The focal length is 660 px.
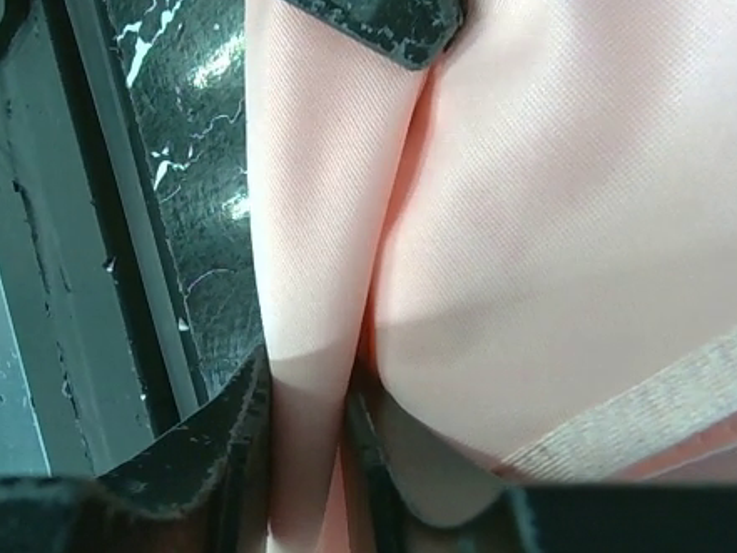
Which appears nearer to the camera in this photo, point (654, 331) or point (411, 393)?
point (654, 331)

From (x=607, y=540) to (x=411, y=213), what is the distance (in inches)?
3.27

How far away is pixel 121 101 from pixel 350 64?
134mm

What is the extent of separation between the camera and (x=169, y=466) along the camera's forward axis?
81mm

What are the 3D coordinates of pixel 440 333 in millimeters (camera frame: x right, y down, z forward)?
(12, 10, 113)

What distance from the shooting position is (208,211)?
18.7 cm

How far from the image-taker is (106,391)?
0.253m

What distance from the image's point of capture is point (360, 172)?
0.365ft

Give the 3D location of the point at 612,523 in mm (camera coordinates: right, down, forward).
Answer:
(12, 13, 34)

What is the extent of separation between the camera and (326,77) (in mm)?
109

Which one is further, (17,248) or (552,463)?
(17,248)

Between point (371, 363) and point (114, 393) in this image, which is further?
point (114, 393)

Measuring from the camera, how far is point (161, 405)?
232 mm

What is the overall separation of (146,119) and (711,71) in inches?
6.35

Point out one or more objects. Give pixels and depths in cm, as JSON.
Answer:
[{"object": "napkin", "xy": [577, 176], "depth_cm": 9.9}]

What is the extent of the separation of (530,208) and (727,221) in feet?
0.086

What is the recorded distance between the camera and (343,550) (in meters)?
0.129

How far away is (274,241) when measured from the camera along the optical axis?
0.116 m
